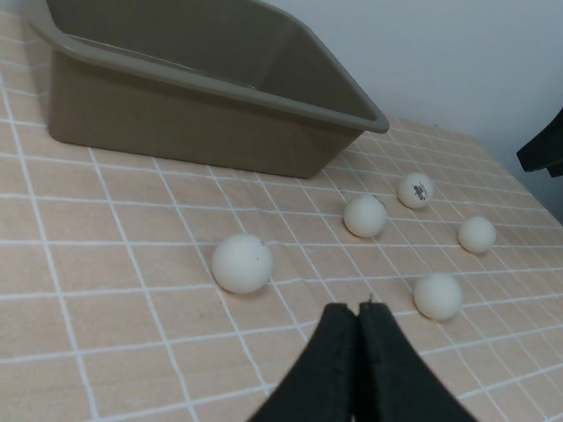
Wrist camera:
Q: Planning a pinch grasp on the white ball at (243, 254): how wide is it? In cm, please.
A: To grasp the white ball at (243, 254), the gripper must open about 3.8 cm.
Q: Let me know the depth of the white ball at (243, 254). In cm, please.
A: Seen from the camera, the white ball at (243, 254) lies at a depth of 35.0 cm.
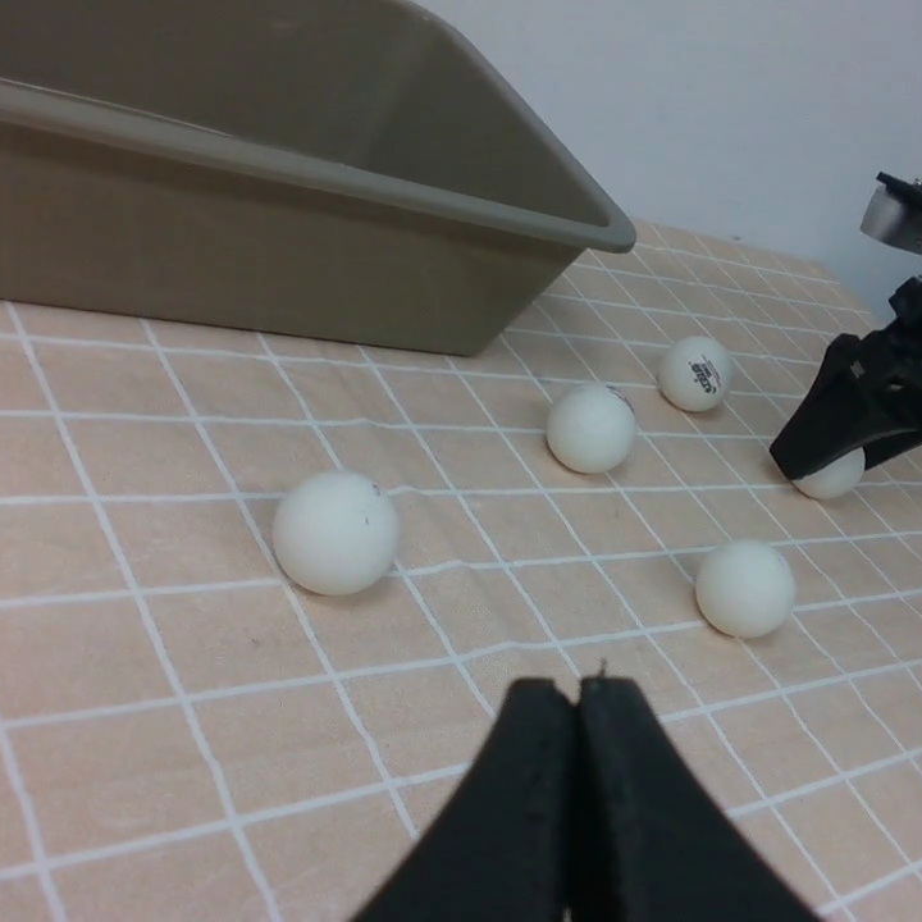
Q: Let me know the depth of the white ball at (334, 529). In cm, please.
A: Seen from the camera, the white ball at (334, 529) lies at a depth of 34.5 cm.
